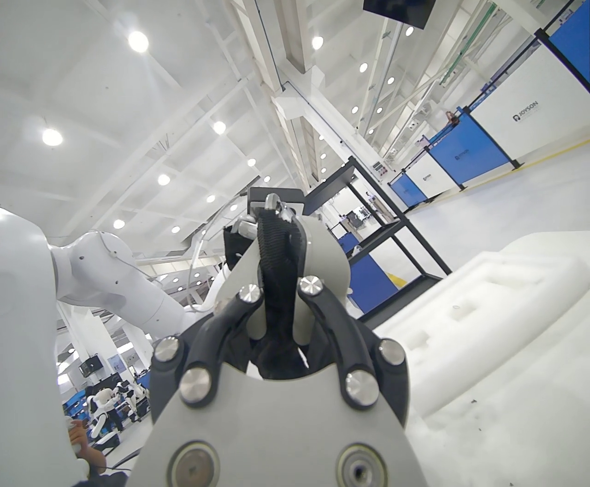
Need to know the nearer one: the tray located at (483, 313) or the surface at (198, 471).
surface at (198, 471)
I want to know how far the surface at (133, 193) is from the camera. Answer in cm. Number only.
424.6
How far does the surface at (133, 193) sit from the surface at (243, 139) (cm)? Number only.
253.8
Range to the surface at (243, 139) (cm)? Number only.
494.2
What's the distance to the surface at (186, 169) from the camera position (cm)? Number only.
462.3
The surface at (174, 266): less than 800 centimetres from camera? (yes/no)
yes
